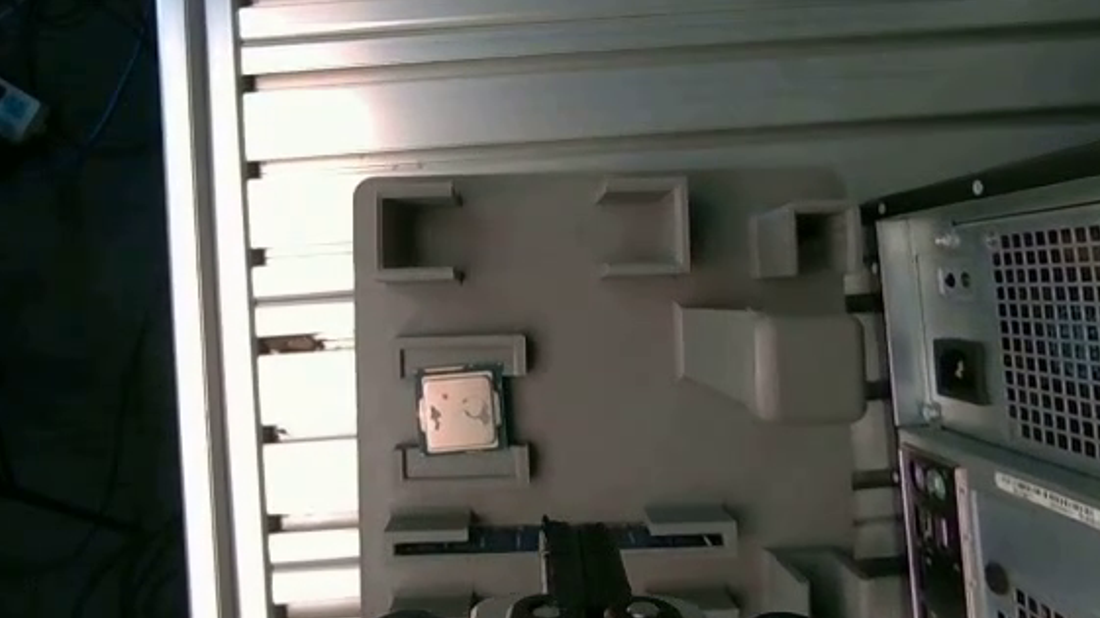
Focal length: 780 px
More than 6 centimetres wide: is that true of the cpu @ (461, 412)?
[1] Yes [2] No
[2]

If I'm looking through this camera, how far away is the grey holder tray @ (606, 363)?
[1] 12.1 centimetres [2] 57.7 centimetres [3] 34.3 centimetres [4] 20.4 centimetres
[3]

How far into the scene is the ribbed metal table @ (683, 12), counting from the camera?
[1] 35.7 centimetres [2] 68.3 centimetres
[1]

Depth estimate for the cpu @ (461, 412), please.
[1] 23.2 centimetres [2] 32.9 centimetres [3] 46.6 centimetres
[2]

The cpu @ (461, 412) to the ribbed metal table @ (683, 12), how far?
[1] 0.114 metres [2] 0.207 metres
[2]

